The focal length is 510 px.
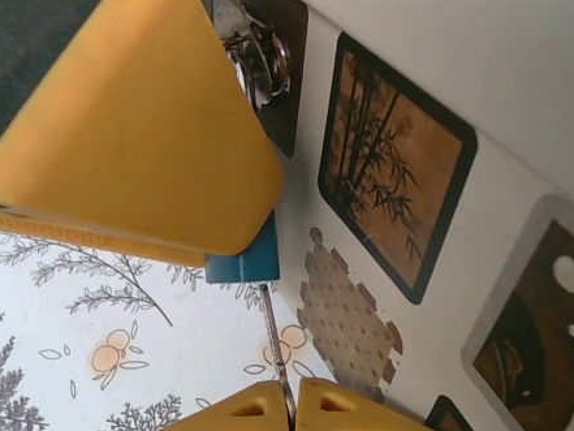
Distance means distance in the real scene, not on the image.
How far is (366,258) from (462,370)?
22 millimetres

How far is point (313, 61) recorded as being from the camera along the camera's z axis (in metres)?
0.079

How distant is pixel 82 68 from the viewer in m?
0.053

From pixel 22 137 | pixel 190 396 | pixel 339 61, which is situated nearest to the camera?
pixel 22 137

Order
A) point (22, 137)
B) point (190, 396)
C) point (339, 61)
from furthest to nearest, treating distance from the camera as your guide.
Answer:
point (190, 396), point (339, 61), point (22, 137)

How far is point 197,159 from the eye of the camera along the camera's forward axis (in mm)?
66

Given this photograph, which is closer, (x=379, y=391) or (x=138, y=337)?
(x=379, y=391)

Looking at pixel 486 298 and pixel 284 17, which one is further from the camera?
pixel 284 17

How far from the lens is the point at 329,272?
0.094m

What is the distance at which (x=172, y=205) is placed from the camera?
6.5cm

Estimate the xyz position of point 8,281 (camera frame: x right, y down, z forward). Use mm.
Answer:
(-114, 27, 208)

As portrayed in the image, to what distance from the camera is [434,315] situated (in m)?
0.065

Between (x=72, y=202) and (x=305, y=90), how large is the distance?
4.4 cm

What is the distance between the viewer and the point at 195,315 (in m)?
0.186

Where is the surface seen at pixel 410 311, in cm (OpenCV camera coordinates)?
(1.7, 1.3, 7.0)

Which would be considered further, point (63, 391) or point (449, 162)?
point (63, 391)

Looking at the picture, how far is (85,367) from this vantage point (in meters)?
0.180

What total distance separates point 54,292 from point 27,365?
0.098ft

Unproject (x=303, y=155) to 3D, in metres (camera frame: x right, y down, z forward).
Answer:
(0.003, -0.011, 0.092)

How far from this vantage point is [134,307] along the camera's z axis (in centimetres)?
19.2

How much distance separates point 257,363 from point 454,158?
0.133 m

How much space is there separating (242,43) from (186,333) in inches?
4.66
